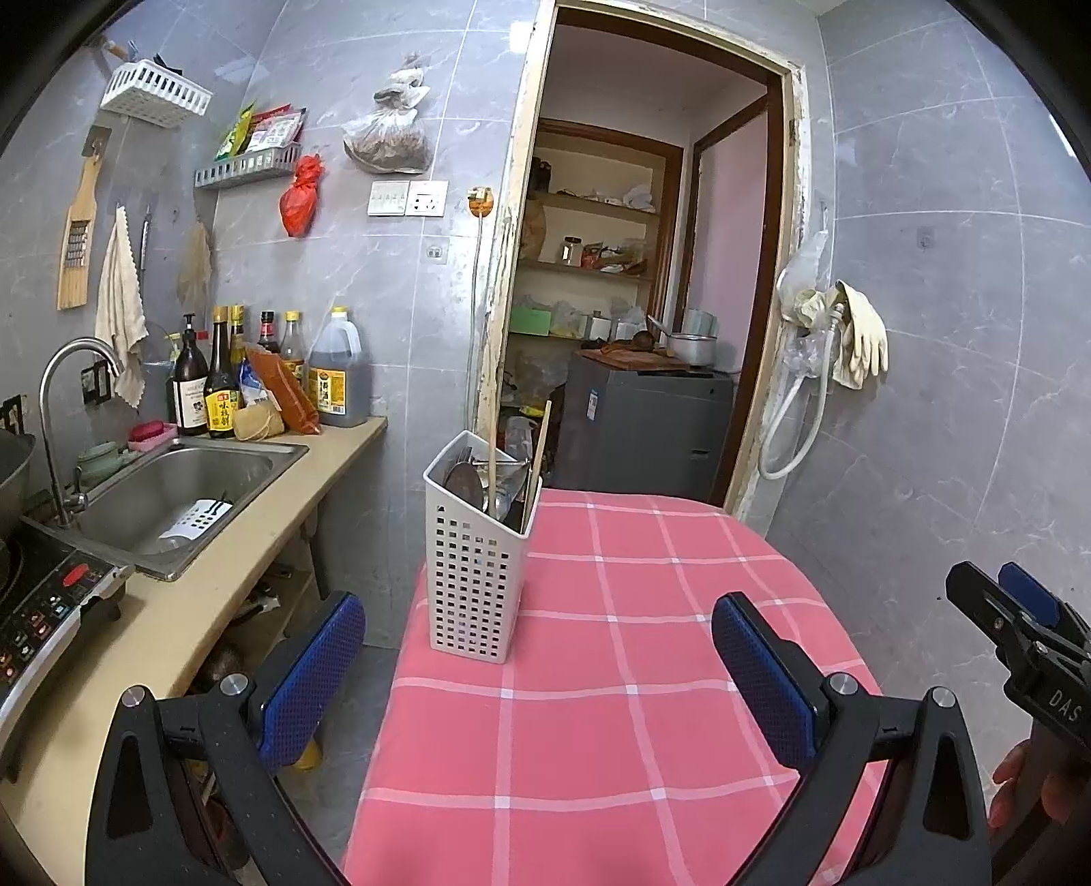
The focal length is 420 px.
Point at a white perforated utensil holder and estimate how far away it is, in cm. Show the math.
Position in the image: (475, 558)
Edges: (425, 536), (525, 555)
Apparent size = √((525 − 425)² + (555 − 536)²) = 102 px
Real size ≈ 7.4 cm
Distance = focal length × real size / apparent size = 420 × 7.4 / 102 = 30.5 cm
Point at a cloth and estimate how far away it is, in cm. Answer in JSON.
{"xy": [611, 718], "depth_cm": 28.7}
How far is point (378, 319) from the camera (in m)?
0.837
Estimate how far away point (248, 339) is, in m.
0.812
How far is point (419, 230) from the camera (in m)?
0.769
